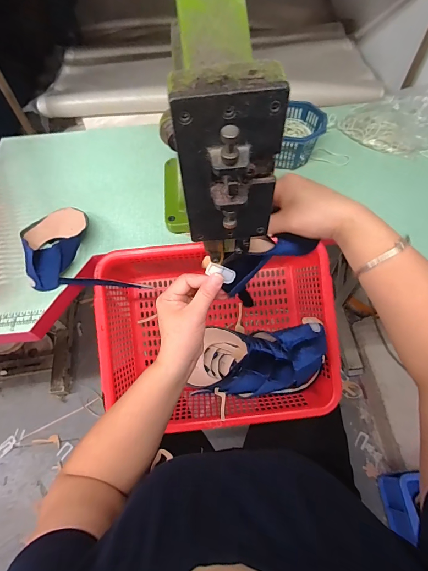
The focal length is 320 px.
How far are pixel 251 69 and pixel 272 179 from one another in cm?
8.0

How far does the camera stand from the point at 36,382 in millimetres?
1199

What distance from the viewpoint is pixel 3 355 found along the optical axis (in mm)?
1224

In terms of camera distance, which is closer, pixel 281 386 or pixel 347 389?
pixel 281 386

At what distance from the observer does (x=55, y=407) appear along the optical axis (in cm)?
116.1

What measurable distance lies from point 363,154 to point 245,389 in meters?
0.534

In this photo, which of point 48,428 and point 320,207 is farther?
point 48,428

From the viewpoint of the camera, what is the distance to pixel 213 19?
10.57 inches

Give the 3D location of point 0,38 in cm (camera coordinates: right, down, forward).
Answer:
(-99.2, -115.1, 150.3)

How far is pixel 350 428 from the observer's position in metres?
1.093

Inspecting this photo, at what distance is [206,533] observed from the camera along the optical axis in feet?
0.849

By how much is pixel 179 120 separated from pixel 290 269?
0.514m

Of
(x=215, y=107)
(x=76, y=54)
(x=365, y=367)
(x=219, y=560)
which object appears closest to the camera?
(x=215, y=107)

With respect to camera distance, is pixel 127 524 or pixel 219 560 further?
pixel 127 524

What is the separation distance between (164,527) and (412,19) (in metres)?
1.711

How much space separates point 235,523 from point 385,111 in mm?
793

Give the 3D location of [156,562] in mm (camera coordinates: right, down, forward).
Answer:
(-42, 200, 233)

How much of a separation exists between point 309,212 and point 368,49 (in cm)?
170.1

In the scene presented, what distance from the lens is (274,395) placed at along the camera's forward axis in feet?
2.076

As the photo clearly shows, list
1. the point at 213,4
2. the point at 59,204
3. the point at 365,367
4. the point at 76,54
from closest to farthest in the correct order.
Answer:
1. the point at 213,4
2. the point at 59,204
3. the point at 365,367
4. the point at 76,54

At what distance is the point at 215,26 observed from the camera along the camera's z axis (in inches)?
10.49

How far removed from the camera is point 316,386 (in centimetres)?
60.8

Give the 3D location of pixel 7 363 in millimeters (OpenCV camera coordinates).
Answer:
(-774, 292, 1210)
